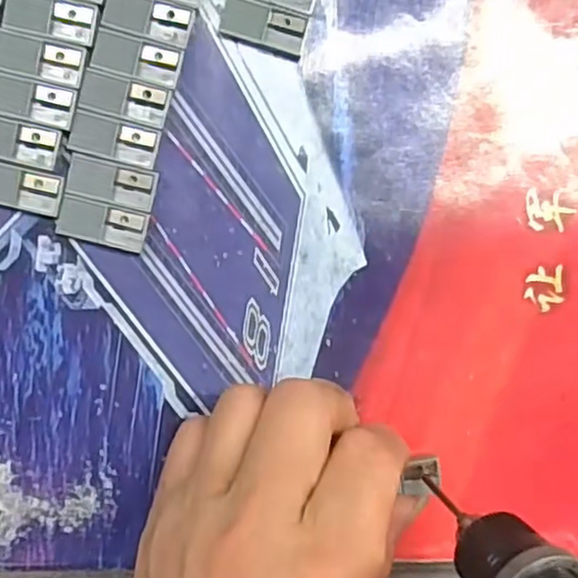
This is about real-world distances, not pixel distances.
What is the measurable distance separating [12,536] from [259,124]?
6.25 inches

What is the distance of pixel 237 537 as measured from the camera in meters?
0.18

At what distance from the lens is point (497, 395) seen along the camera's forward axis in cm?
25.2

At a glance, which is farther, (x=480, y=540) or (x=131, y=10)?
(x=131, y=10)

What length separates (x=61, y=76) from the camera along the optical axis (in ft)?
0.71

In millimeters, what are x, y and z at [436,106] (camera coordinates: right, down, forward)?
(51, -63, 241)

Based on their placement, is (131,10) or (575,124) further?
(575,124)

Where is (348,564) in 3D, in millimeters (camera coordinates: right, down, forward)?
(15, 71, 179)

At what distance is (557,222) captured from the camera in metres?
0.25

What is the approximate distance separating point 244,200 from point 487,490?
13.6 centimetres

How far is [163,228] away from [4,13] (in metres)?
0.08

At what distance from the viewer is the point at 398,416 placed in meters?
0.25

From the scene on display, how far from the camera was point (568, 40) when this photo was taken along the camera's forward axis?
24.7 cm

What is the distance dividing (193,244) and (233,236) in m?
0.01

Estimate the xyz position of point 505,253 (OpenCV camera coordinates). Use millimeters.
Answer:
(77, -13, 249)

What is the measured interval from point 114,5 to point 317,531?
17.0cm

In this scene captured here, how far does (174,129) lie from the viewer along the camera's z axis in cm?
22.5

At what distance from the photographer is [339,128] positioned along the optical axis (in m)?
0.23

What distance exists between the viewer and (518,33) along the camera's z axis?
244 mm

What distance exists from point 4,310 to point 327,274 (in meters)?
0.11

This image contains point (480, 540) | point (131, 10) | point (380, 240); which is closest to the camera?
point (480, 540)

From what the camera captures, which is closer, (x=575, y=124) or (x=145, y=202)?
(x=145, y=202)

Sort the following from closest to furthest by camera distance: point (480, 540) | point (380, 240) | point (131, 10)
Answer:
point (480, 540)
point (131, 10)
point (380, 240)
